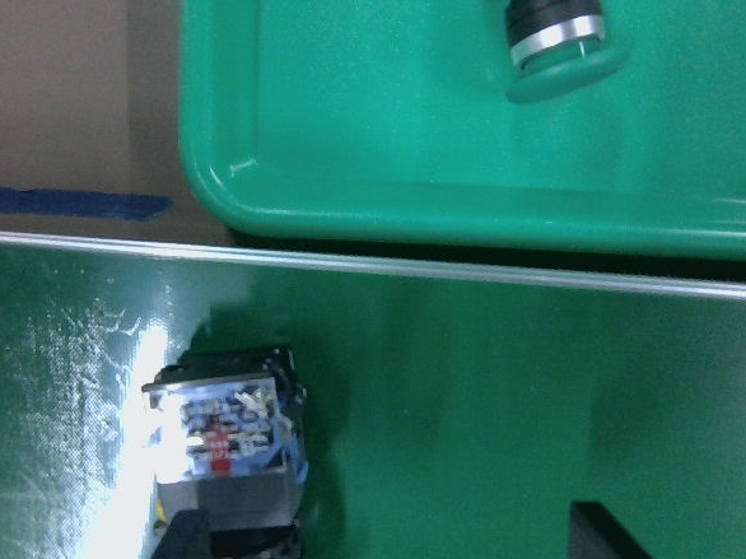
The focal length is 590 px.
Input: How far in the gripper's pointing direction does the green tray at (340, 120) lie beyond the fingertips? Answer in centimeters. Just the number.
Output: 7.1
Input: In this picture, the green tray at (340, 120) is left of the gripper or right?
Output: left
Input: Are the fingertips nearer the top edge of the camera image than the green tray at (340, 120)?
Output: no
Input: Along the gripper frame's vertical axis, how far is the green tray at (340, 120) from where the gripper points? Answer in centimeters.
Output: up by 11.9
